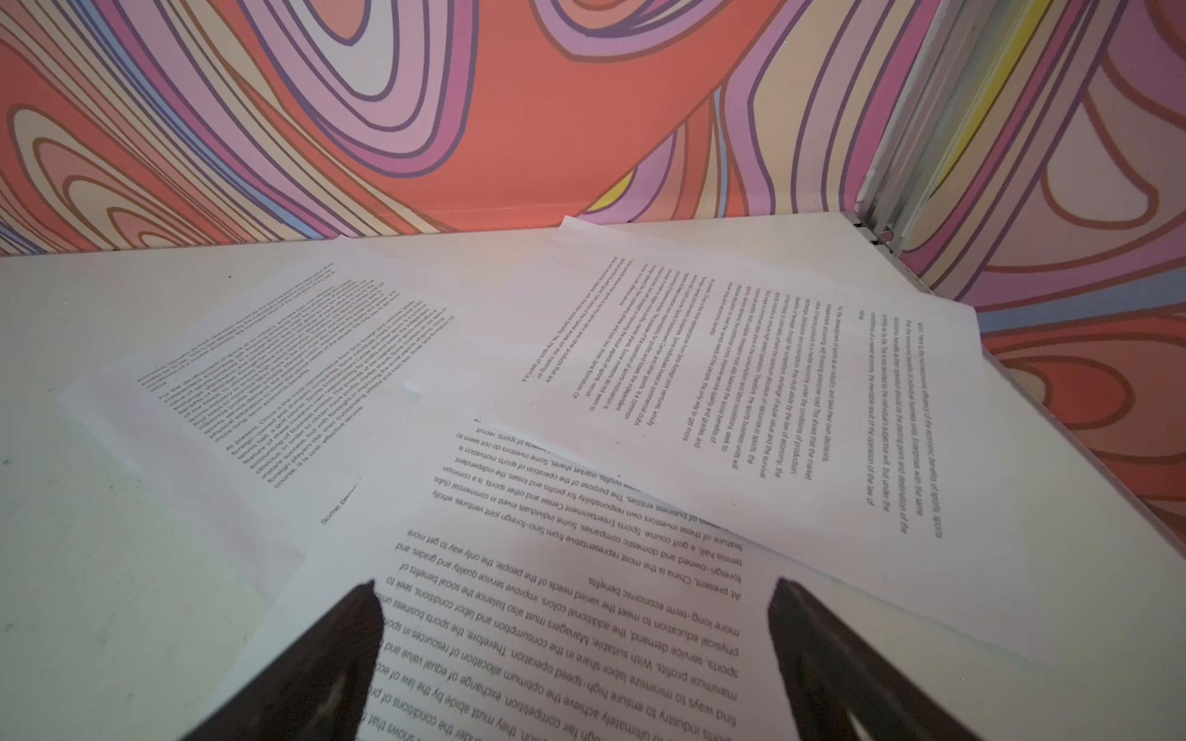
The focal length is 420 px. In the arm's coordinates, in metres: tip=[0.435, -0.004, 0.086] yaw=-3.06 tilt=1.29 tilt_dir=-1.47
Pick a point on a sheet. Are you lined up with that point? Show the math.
Sheet: at (776, 397)
Spot straight below the gripper: (577, 689)
Gap right in the picture ≈ 0.112 m
Gap up in the picture ≈ 0.121 m
Picture right, in the arm's axes = (cos(yaw), sin(yaw)) = (cos(-3.06), sin(-3.06)) = (-0.997, -0.082)
Picture up, in the arm's axes = (-sin(yaw), cos(yaw)) = (0.082, -0.997)
Move = gap right × picture right + gap up × picture up = 0.112 × (-0.997, -0.082) + 0.121 × (0.082, -0.997) = (-0.102, -0.130) m
Target = tip + move = (0.435, -0.004) + (-0.102, -0.130) = (0.333, -0.134) m
Length of the move = √((-0.102)² + (-0.130)²) = 0.165 m
Lined up (within 0.02 m)? 0.165 ≥ 0.02, so no
